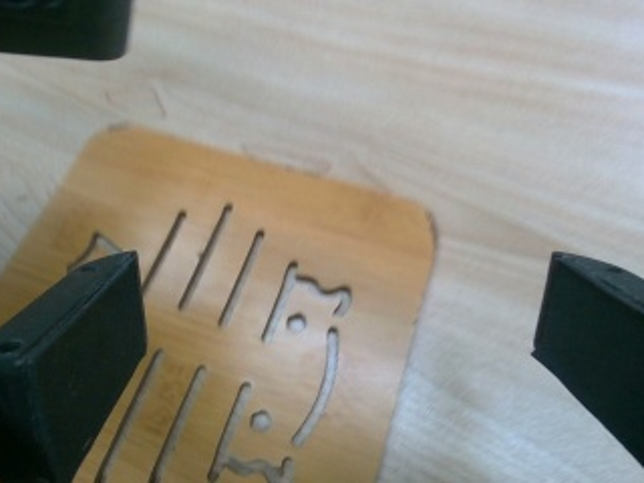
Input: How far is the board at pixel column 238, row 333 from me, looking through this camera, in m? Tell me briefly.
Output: Along the camera's viewing axis, the board at pixel column 238, row 333 is 0.139m out.
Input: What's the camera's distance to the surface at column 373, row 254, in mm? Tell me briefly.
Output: The distance from the camera to the surface at column 373, row 254 is 149mm.
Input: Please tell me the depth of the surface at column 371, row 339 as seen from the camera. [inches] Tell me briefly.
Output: Along the camera's viewing axis, the surface at column 371, row 339 is 5.4in out.
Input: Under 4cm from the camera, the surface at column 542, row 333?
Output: Nope.
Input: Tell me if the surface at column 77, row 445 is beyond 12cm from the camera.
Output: Nope.
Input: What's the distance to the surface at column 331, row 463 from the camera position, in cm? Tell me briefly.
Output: The surface at column 331, row 463 lies at roughly 12.2cm from the camera.
